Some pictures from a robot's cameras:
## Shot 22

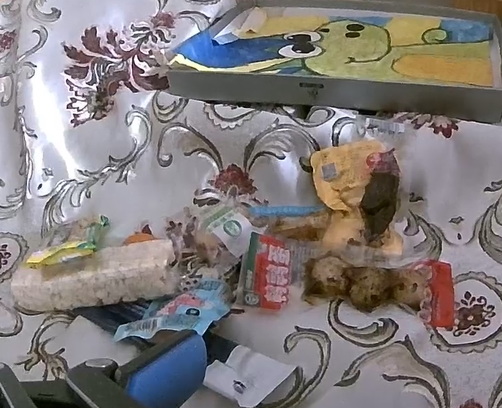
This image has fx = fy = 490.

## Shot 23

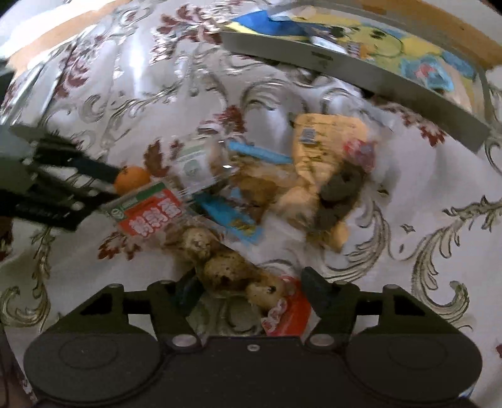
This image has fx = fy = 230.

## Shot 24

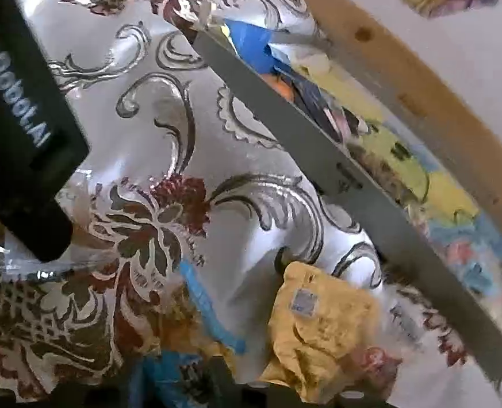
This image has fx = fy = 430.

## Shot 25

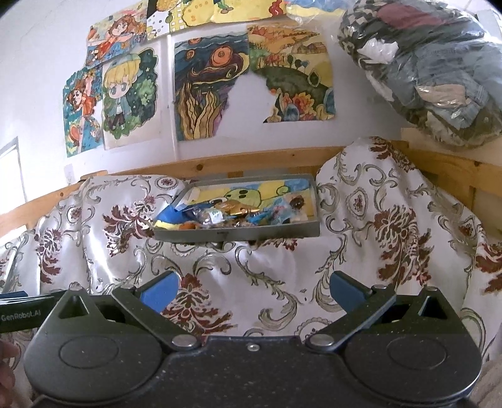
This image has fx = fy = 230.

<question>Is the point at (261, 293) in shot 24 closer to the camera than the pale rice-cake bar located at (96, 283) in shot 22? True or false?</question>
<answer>true</answer>
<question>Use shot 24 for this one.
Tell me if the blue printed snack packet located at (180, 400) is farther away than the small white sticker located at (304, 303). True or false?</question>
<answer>false</answer>
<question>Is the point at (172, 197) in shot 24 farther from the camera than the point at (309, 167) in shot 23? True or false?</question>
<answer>true</answer>
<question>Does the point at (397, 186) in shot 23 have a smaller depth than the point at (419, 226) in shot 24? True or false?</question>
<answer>true</answer>
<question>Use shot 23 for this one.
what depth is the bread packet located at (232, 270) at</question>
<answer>127 mm</answer>
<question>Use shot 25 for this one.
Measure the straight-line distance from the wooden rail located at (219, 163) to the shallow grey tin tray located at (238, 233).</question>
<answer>325 mm</answer>
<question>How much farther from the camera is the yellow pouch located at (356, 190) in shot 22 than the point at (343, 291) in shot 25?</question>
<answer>287 mm</answer>
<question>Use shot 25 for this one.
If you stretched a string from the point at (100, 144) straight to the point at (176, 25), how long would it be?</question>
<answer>537 mm</answer>
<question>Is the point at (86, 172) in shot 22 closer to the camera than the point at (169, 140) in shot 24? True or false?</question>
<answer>false</answer>
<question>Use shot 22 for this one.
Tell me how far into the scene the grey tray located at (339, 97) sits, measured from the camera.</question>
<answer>466 mm</answer>
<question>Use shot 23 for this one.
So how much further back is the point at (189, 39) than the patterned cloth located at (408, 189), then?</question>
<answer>98 mm</answer>
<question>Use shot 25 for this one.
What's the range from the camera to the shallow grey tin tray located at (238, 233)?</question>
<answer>452 mm</answer>
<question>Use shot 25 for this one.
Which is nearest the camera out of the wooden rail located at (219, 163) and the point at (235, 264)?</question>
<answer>the point at (235, 264)</answer>
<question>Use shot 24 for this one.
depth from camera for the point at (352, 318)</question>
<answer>224 mm</answer>
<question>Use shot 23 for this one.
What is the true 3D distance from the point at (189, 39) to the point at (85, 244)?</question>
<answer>307 mm</answer>
